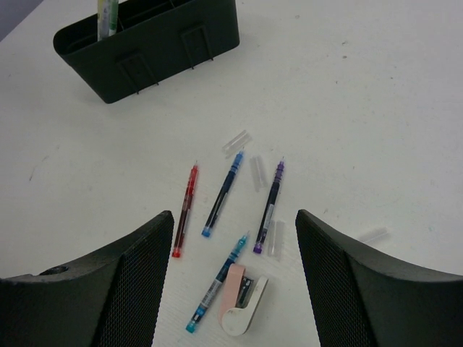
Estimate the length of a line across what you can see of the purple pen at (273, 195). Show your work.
Physical size ≈ 11.6 cm
Edge pixels: (256, 253), (283, 161)
Size in the image = √((283 − 256)² + (253 − 161)²) = 96 px
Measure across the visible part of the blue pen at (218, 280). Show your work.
Physical size ≈ 11.7 cm
Edge pixels: (188, 331), (245, 235)
Size in the image = √((245 − 188)² + (331 − 235)²) = 112 px
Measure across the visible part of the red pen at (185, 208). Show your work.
Physical size ≈ 11.7 cm
Edge pixels: (175, 256), (195, 164)
Size in the image = √((195 − 175)² + (256 − 164)²) = 94 px
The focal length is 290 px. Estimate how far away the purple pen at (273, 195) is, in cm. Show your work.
Depth = focal length × physical size ÷ size in the image = 290 × 11.6 ÷ 96 = 35.0 cm
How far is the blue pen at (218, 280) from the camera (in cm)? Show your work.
Depth = focal length × physical size ÷ size in the image = 290 × 11.7 ÷ 112 = 30.3 cm
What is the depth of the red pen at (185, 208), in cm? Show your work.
Depth = focal length × physical size ÷ size in the image = 290 × 11.7 ÷ 94 = 36.1 cm
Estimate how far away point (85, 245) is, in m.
0.35
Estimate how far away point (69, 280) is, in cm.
6.2
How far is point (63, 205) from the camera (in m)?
0.38
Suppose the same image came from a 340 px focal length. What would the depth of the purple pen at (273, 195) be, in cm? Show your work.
Depth = focal length × physical size ÷ size in the image = 340 × 11.6 ÷ 96 = 41.1 cm
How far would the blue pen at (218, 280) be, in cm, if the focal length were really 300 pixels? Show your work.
Depth = focal length × physical size ÷ size in the image = 300 × 11.7 ÷ 112 = 31.3 cm
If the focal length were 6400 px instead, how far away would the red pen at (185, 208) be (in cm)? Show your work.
Depth = focal length × physical size ÷ size in the image = 6400 × 11.7 ÷ 94 = 796.6 cm
